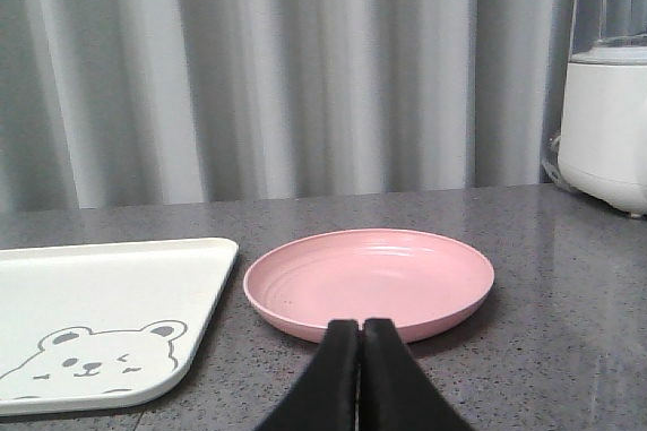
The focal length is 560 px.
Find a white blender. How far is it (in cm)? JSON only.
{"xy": [641, 129], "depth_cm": 57.6}
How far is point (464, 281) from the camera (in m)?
0.45
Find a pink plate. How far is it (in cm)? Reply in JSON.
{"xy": [421, 279], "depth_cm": 48.0}
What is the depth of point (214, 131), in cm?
77.7
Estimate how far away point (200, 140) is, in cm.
76.3
